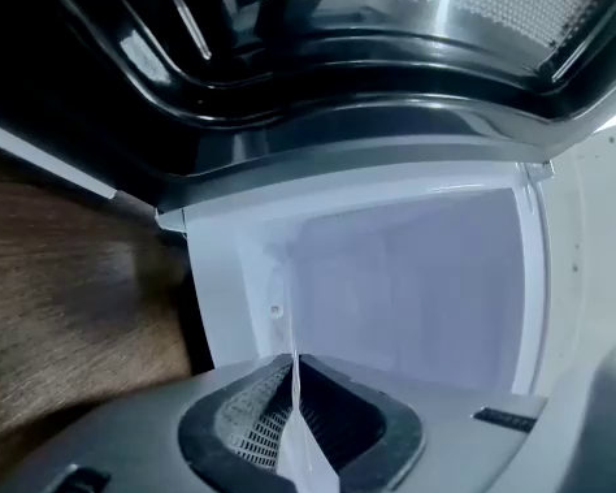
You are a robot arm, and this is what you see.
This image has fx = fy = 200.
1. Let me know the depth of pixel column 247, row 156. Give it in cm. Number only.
6.2
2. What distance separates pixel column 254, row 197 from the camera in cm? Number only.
9.1
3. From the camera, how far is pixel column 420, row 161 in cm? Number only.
8.3
